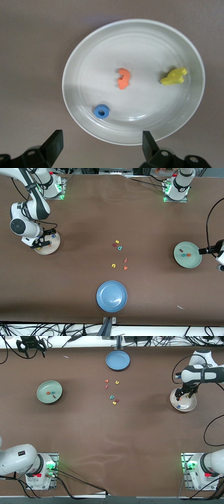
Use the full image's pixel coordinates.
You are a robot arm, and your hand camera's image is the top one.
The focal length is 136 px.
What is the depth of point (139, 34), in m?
0.174
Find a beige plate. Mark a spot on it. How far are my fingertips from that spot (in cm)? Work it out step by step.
Where the fingertips would meet: at (103, 133), depth ~ 16.4 cm
Beige plate: at (151, 52), depth ~ 18.5 cm
Forward = object depth - fingertip depth = 18.5 - 16.4 = 2.1 cm
Right of the fingertips ~ 6.3 cm
Down from the fingertips ~ -10.3 cm
Straight-line distance = sqrt(forward**2 + right**2 + down**2) = sqrt(2.1**2 + 6.3**2 + (-10.3)**2) = 12.3 cm
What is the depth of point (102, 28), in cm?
15.5
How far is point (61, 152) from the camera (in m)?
0.287
